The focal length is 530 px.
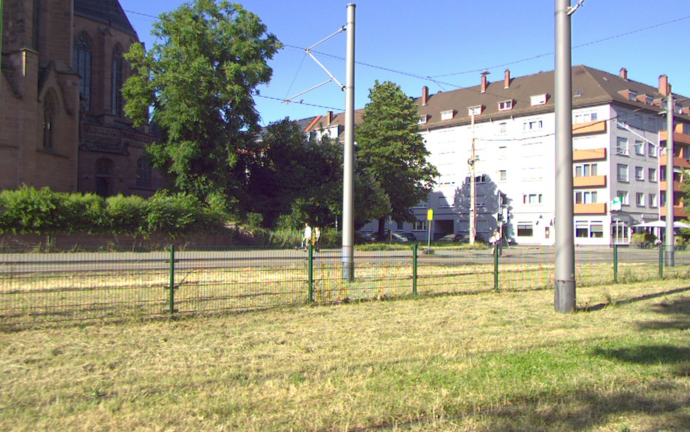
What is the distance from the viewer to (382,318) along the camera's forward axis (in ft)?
26.6

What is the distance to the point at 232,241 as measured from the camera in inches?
1308

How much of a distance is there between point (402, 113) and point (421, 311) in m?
48.3

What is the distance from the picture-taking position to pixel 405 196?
5478cm

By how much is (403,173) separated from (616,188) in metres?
25.9

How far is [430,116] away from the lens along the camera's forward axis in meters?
76.3

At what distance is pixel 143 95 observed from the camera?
3408 centimetres

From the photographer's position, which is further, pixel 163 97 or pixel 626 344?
pixel 163 97

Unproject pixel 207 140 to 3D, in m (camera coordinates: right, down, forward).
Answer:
(-10.25, -5.39, 38.31)

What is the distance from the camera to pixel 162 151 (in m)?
35.7

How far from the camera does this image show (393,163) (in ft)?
177

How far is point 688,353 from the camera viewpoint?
6682 millimetres

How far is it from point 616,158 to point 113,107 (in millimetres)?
54822

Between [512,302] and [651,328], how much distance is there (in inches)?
97.3

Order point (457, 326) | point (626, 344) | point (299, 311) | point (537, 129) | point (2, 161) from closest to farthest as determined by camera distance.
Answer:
point (626, 344) < point (457, 326) < point (299, 311) < point (2, 161) < point (537, 129)

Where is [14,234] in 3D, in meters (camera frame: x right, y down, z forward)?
(-16.55, 0.87, 24.62)

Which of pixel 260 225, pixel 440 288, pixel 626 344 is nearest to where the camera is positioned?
pixel 626 344

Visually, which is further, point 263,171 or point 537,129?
point 537,129

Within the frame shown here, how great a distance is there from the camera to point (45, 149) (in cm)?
3240

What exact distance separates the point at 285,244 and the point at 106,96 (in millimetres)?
25438

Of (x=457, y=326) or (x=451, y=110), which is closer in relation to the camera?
(x=457, y=326)

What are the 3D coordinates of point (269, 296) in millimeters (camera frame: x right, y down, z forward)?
(-1531, 1553, 10450)

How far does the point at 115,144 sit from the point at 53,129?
38.7 ft
